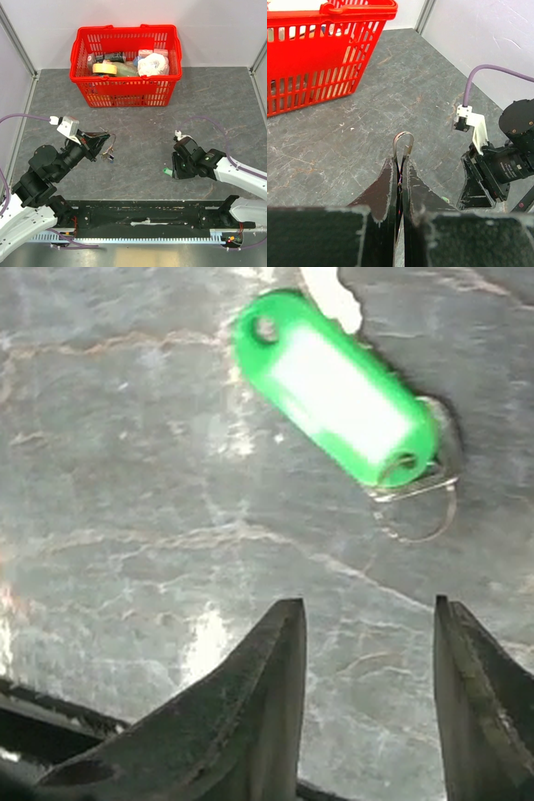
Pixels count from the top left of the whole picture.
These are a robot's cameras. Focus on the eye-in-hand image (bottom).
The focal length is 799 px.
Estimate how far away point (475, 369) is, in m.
0.158
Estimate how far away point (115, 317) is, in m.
0.170
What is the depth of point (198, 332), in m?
0.167
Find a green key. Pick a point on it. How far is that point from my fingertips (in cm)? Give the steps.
Where the fingertips would meet: at (368, 618), depth ≈ 14.9 cm
Green key: at (335, 391), depth ≈ 16.1 cm
Forward = object depth - fingertip depth = 16.1 - 14.9 = 1.2 cm
Right of the fingertips ≈ -0.7 cm
Down from the fingertips ≈ -4.4 cm
Distance = √(forward² + right² + down²) = √(1.2² + (-0.7)² + (-4.4)²) = 4.6 cm
